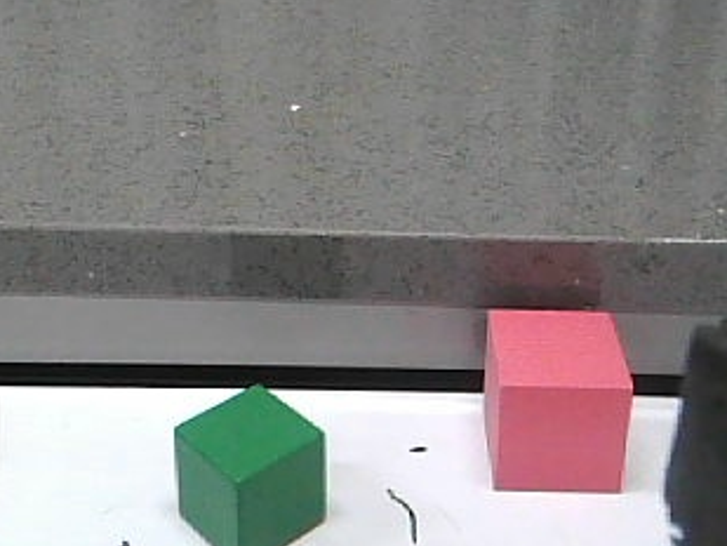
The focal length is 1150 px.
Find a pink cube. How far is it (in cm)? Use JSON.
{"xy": [558, 387], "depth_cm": 51.4}
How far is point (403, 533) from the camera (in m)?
0.516
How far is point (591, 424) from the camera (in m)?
0.521
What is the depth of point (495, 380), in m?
0.535
